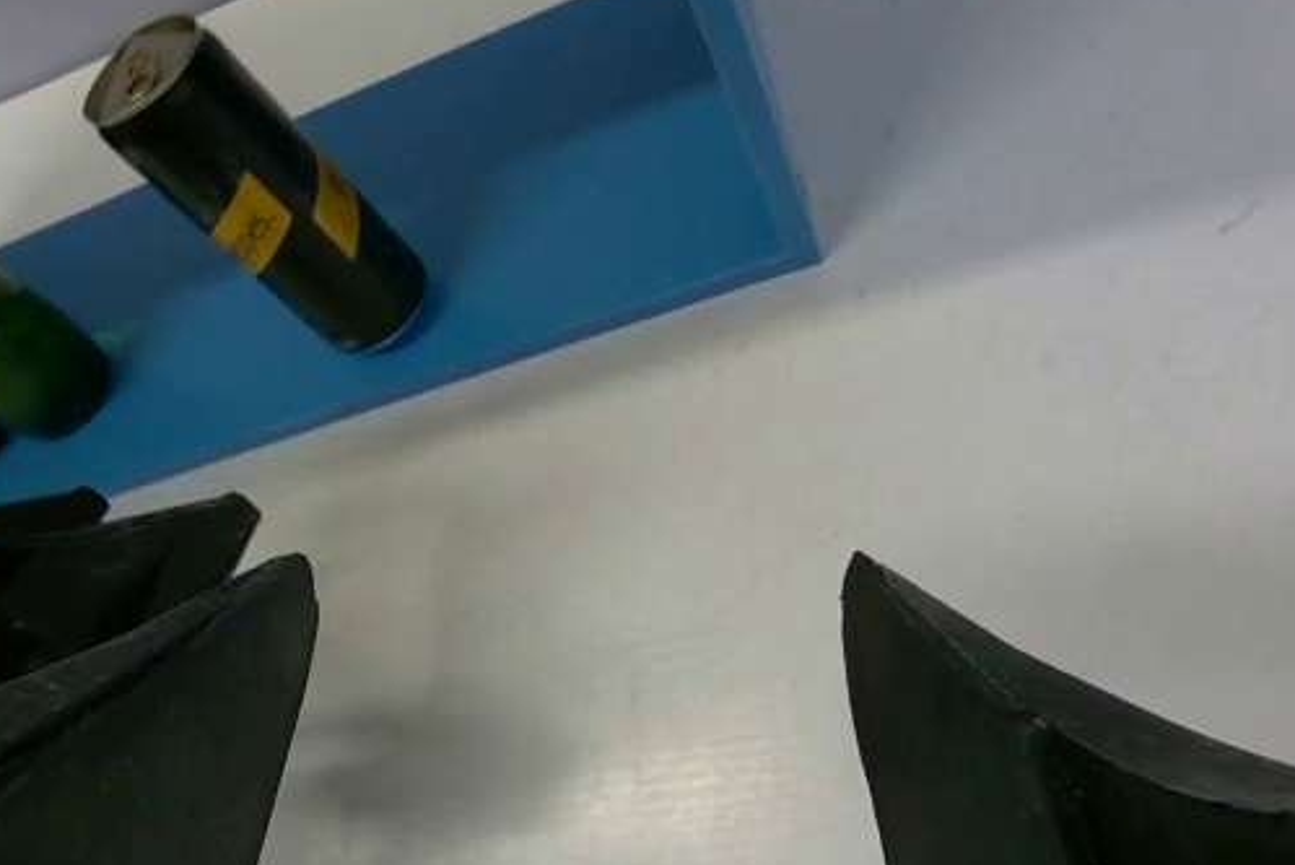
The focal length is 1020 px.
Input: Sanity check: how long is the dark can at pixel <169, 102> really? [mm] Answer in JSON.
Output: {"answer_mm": 151}
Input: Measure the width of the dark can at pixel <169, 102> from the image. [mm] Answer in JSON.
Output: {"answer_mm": 51}
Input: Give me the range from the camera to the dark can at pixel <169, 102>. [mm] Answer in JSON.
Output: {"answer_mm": 346}
